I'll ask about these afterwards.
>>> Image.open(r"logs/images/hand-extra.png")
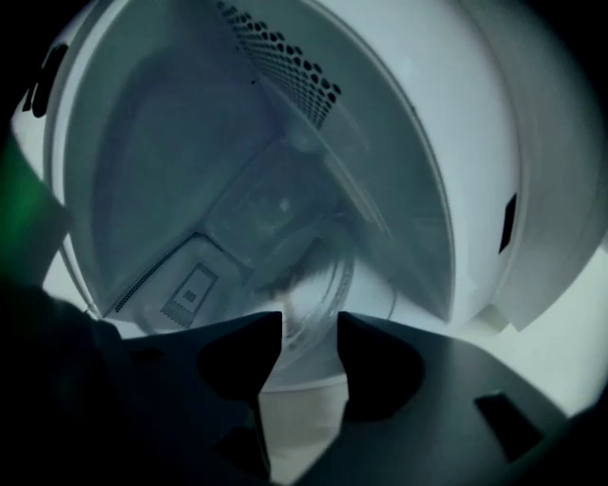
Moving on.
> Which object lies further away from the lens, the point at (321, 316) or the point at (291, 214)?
the point at (291, 214)
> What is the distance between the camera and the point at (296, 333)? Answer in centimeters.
13.1 cm
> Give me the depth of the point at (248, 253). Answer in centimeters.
34.1 cm
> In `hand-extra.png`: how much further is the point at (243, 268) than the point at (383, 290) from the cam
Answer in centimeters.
24.1 cm
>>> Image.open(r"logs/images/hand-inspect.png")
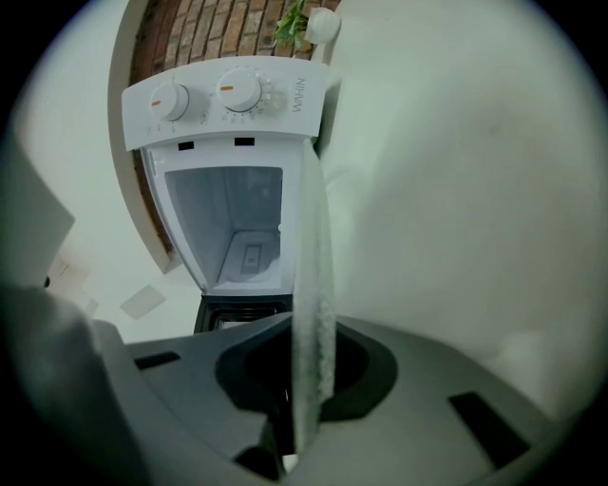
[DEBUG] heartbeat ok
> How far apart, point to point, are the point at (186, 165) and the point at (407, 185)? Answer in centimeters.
23.8 cm
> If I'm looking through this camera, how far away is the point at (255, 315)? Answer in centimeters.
30.5 cm
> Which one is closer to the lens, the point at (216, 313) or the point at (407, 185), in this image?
the point at (407, 185)
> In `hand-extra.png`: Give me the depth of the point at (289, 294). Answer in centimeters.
18.7 cm
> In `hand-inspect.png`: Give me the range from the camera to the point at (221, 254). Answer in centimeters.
38.4 cm
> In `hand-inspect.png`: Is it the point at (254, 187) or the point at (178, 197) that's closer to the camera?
the point at (178, 197)
